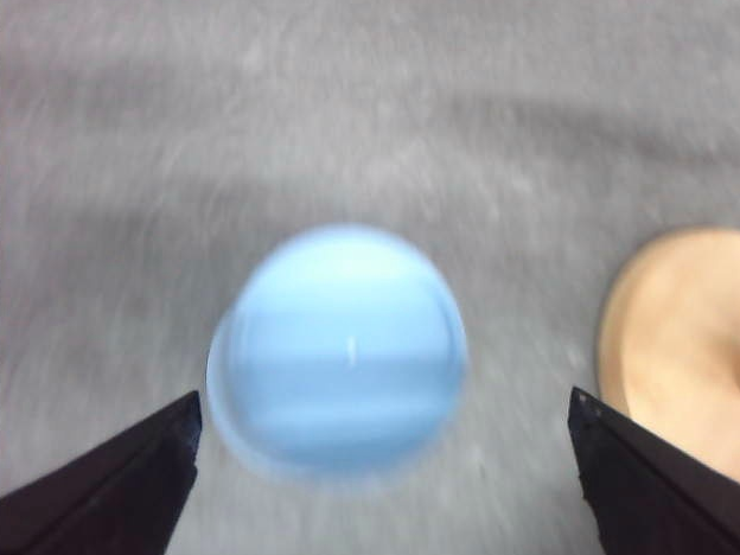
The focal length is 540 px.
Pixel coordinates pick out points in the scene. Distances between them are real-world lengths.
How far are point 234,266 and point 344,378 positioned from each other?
5.00 inches

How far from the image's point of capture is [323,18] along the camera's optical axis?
273 mm

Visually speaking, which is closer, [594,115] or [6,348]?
[6,348]

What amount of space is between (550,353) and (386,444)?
15.4 centimetres

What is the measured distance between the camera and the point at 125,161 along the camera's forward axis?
240 mm

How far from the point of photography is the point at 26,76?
0.787 ft

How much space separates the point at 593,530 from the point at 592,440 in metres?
0.164

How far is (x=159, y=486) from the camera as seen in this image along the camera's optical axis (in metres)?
0.105

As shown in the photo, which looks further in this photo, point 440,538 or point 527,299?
point 527,299

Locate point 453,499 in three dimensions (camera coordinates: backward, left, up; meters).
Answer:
(-0.234, -0.036, -0.097)

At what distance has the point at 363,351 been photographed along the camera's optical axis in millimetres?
129

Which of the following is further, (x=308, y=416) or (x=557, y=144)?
(x=557, y=144)

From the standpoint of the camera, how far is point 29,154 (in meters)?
0.233

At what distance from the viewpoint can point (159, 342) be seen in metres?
0.226

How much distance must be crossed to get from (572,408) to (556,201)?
0.175m

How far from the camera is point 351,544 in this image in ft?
0.729

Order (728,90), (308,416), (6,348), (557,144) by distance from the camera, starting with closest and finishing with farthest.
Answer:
1. (308,416)
2. (6,348)
3. (557,144)
4. (728,90)

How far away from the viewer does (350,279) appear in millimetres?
132

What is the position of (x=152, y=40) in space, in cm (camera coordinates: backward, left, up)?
(-25.4, 10.0, 10.9)

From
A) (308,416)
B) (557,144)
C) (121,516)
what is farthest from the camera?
(557,144)

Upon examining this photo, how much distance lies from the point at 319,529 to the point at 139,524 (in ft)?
0.451

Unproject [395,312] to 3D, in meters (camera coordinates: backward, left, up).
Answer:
(-0.133, -0.006, -0.009)

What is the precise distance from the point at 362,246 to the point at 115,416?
0.143 metres
